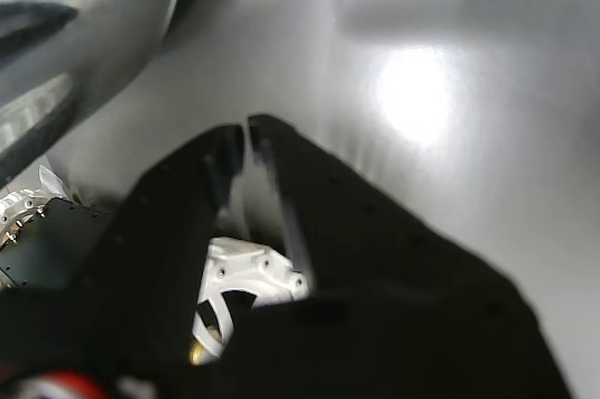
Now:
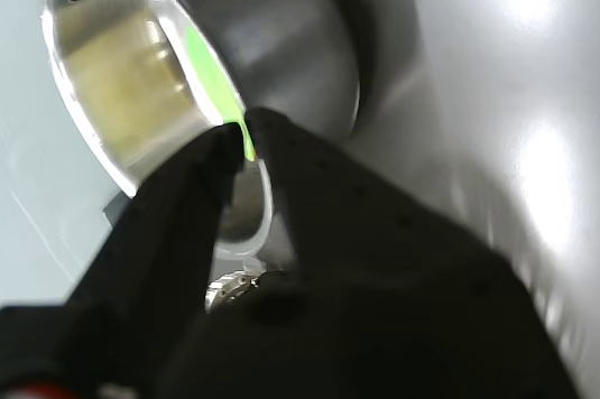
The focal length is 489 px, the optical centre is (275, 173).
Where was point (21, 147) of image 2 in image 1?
out of view
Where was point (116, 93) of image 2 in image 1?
out of view
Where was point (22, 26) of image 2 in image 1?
out of view
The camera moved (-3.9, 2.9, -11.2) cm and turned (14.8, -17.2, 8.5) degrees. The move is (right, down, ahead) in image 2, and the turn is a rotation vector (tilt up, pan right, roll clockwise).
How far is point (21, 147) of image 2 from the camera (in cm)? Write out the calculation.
In image 1: out of view, so can't triangulate
Depth ~ 51.8 cm
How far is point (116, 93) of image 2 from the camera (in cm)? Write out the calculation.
In image 1: out of view, so can't triangulate
Depth ~ 35.4 cm
